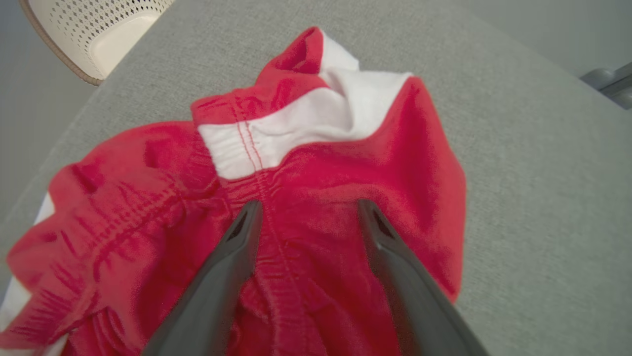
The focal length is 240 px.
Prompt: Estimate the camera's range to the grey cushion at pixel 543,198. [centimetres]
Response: About 16.5 centimetres

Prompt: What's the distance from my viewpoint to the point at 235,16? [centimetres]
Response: About 16.5 centimetres

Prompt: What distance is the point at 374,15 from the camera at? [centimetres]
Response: About 18.7 centimetres

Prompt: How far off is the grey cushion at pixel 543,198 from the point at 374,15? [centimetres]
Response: About 18.5 centimetres

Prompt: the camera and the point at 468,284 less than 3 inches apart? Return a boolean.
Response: False

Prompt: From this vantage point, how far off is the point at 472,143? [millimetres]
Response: About 165 millimetres

